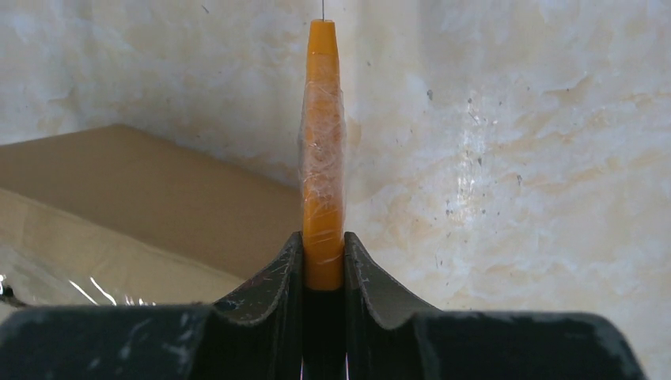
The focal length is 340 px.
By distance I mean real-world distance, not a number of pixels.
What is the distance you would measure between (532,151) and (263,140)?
184 mm

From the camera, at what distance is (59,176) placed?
163 millimetres

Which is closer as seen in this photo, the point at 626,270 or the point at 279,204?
the point at 279,204

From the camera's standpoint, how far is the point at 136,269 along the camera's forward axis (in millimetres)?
142

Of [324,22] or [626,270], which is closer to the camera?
[324,22]

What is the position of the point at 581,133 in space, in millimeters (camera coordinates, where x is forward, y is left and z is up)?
(219, -159, 38)

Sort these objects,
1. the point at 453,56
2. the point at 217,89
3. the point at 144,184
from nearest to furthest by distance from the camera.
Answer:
the point at 144,184
the point at 453,56
the point at 217,89

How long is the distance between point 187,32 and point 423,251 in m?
0.227

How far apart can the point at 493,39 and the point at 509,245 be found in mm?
141

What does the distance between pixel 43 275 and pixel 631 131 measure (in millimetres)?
332

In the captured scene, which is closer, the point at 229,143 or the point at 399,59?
the point at 399,59

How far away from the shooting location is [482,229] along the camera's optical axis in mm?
247

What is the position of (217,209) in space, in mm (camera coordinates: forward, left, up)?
(187, 65, -9)

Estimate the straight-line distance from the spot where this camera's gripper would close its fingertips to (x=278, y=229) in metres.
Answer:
0.052

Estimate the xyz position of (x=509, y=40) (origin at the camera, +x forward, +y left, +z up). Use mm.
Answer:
(208, -107, 93)

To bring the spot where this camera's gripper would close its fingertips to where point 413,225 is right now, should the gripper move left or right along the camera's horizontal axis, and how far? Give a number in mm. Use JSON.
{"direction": "right", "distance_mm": 61}

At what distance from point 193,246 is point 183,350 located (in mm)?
130

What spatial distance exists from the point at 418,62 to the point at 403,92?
20mm

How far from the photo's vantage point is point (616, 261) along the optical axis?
0.794 feet

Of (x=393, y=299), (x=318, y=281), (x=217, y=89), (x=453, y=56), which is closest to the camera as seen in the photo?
(x=393, y=299)

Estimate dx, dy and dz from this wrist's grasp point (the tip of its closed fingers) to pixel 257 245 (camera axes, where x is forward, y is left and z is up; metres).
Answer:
(0.021, 0.035, -0.006)

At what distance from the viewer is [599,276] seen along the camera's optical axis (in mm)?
247

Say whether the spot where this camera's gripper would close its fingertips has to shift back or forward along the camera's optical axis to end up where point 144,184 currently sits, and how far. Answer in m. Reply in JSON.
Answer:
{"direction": "forward", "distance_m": 0.035}

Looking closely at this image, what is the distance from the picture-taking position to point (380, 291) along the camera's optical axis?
8.5cm

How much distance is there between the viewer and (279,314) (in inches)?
2.66

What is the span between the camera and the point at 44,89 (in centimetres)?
25.3

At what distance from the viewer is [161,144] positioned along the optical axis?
24.3cm
